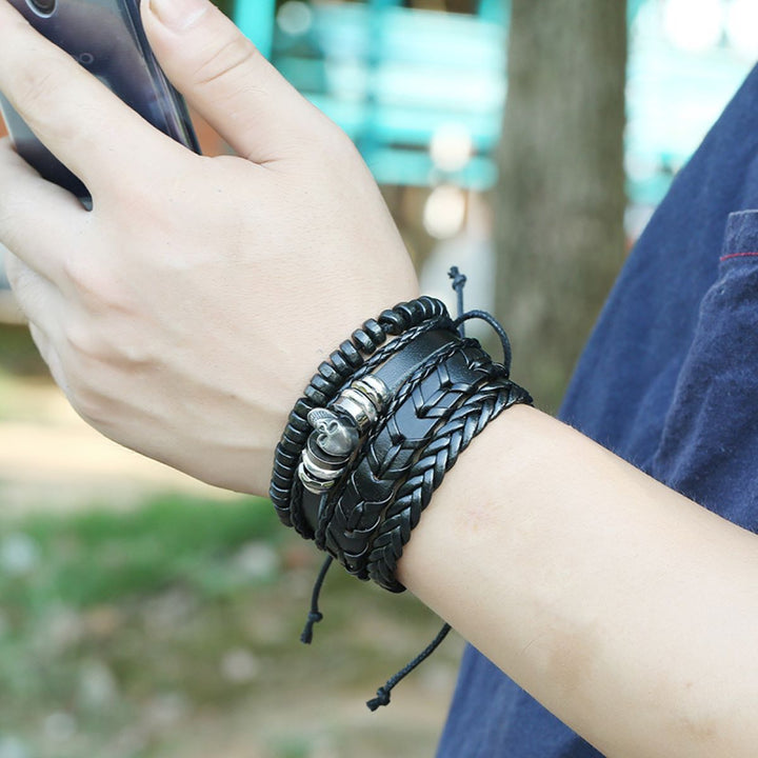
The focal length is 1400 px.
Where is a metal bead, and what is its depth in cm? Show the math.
Position in the image: (320, 469)
Endpoints: (301, 461), (338, 477)
Span in the image = √((338 - 301)² + (477 - 461)²) = 40 px
Actual span ≈ 1.0 cm
Depth = focal length × actual span / span in the image = 1400 × 1.0 / 40 = 35.0 cm
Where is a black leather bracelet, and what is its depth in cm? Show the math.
Position in the image: (332, 387)
Endpoints: (268, 493), (420, 297)
Span in the image = √((420 - 268)² + (493 - 297)²) = 248 px
Actual span ≈ 6.4 cm
Depth = focal length × actual span / span in the image = 1400 × 6.4 / 248 = 36.1 cm
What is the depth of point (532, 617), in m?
0.33
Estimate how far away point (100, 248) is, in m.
0.37
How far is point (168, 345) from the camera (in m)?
0.37
